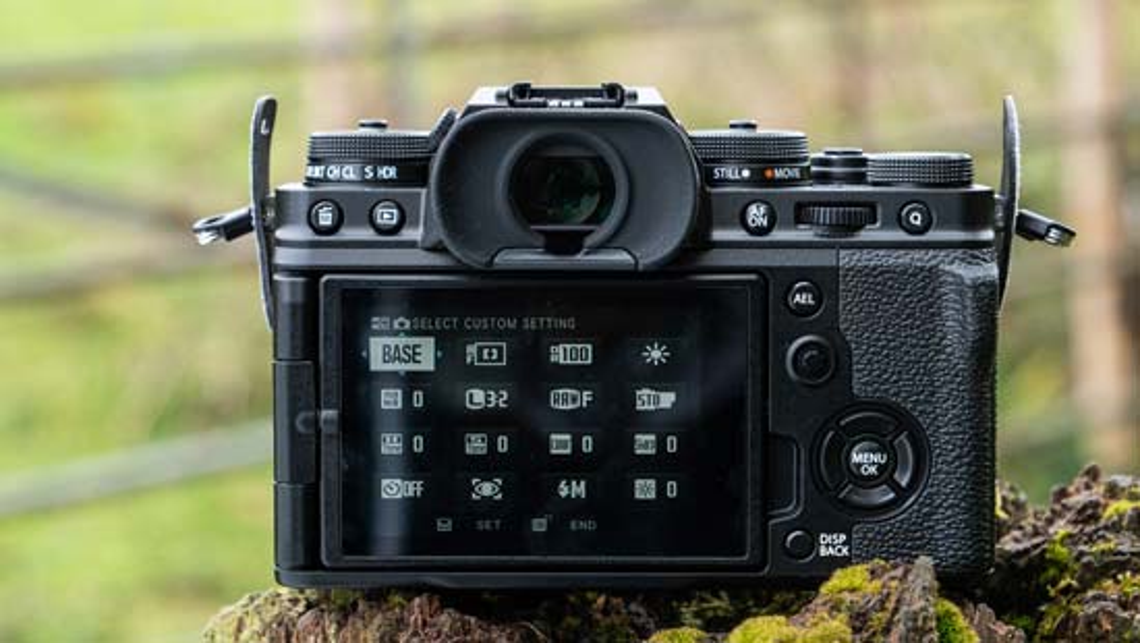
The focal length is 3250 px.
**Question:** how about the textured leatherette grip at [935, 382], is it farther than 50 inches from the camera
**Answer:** no

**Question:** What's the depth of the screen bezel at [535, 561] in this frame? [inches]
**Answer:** 23.9 inches

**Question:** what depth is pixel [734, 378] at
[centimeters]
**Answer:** 60.6 centimeters

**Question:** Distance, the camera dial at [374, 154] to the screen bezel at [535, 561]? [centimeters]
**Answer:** 8.1 centimeters

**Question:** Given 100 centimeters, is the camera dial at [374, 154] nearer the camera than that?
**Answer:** yes

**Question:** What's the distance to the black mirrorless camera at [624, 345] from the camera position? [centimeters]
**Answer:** 60.5 centimeters

